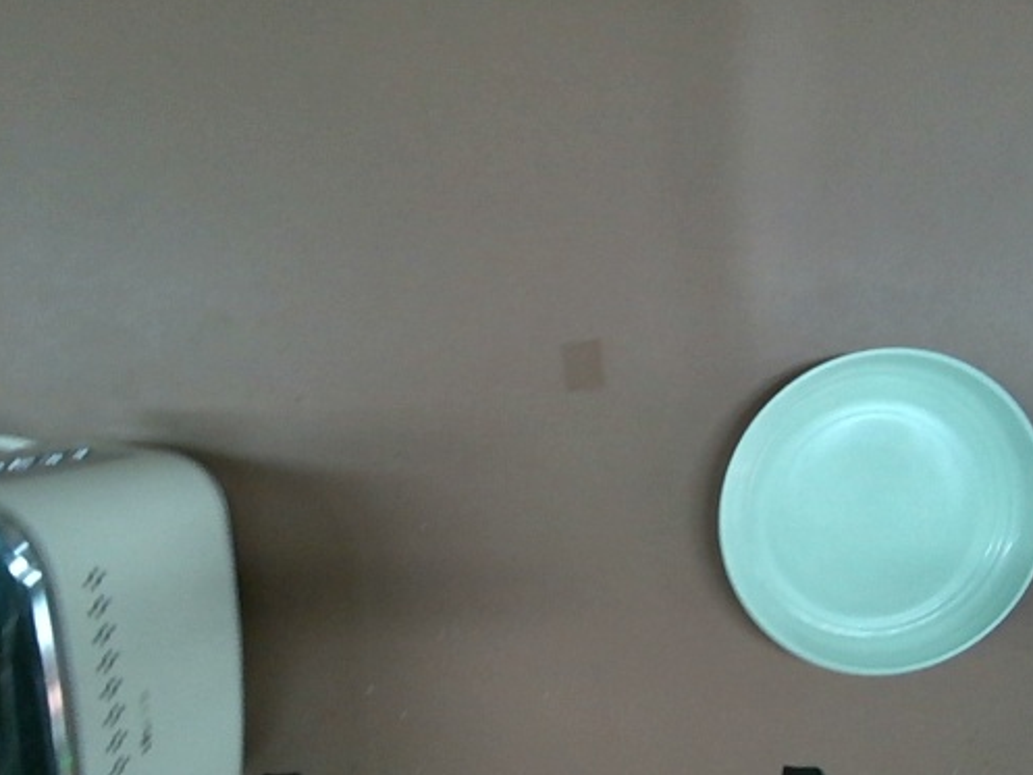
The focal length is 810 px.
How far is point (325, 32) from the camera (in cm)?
46.5
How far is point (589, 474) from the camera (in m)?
0.502
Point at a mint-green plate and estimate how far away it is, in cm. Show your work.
Location: (886, 516)
Edges: (885, 350), (885, 674)
Size in pixels = 674 - 350 = 324 px
True size: about 19.9 cm
Distance = focal length * true size / size in pixels = 810 * 19.9 / 324 = 49.7 cm
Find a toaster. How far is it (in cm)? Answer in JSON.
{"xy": [82, 578], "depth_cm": 35.5}
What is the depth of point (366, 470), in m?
0.503
